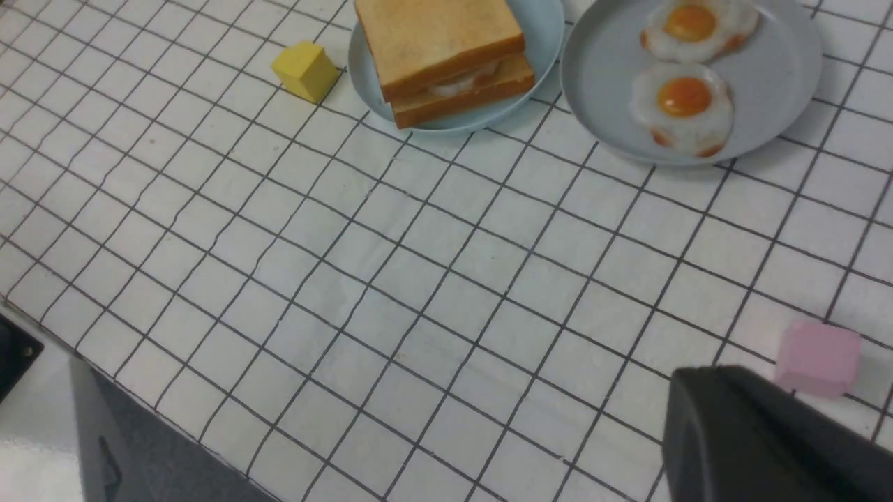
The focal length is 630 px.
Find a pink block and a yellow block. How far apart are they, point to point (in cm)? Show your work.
Pink block: at (817, 367), depth ≈ 36.1 cm
Yellow block: at (305, 70), depth ≈ 54.0 cm
Gap across the image ≈ 40.2 cm
Depth gap = 54.0 − 36.1 = 17.9 cm
Straight-line distance = √(gap across the image² + depth gap²) = √(40.2² + 17.9²) = 44.0 cm
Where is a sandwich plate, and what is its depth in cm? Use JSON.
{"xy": [476, 119], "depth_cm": 51.8}
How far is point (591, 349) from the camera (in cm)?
42.9
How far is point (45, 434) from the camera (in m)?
0.49
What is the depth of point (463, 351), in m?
0.45
